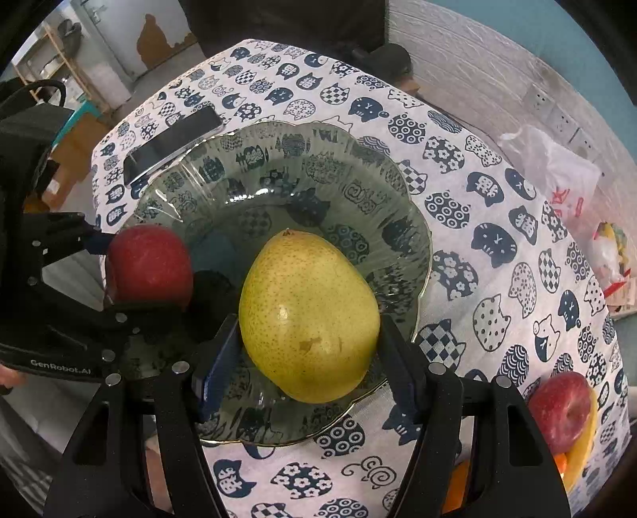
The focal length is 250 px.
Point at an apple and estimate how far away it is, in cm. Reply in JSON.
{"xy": [149, 264], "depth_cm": 13.1}
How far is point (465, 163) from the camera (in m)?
0.185
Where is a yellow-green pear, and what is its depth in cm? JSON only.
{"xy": [308, 318], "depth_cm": 8.8}
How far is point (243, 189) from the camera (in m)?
0.237
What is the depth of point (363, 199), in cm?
20.5
